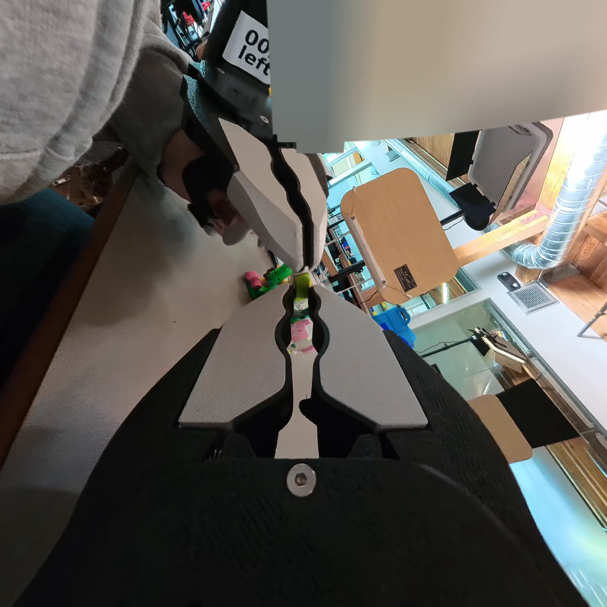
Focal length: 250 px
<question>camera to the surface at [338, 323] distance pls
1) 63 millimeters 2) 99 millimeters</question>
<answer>2</answer>
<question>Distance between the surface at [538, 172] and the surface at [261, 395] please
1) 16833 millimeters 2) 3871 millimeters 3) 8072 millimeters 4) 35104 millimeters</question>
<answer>2</answer>
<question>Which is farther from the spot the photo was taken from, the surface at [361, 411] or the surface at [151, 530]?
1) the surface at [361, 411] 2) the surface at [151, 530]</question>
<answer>1</answer>
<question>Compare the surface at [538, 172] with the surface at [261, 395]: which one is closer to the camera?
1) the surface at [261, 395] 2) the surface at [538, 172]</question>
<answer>1</answer>
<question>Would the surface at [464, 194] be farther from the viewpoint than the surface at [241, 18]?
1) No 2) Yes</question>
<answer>2</answer>
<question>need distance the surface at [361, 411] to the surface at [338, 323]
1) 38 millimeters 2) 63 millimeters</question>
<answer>1</answer>
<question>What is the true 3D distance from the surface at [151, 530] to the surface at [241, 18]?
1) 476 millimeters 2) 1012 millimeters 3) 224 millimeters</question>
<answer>3</answer>
